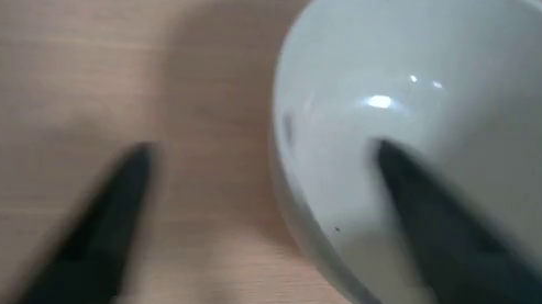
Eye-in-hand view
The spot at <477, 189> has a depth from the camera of 7.0 in.
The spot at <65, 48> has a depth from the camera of 5.8 in.
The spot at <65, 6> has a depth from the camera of 6.0 in.
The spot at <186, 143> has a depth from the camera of 6.0 in.
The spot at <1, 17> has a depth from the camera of 5.7 in.
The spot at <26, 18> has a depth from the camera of 5.8 in.
